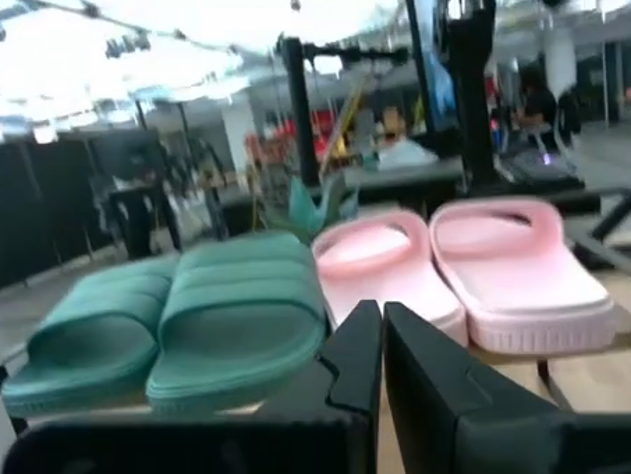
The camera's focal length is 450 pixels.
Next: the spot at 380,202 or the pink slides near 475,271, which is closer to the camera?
the pink slides near 475,271
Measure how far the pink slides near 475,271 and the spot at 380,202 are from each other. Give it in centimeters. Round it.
~100 cm
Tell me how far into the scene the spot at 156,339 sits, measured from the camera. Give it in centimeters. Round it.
It's about 33 cm away.
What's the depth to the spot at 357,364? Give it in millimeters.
Somewhere near 71 mm.
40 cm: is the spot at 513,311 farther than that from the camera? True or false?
False
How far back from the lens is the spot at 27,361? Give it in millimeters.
I'd estimate 331 mm.
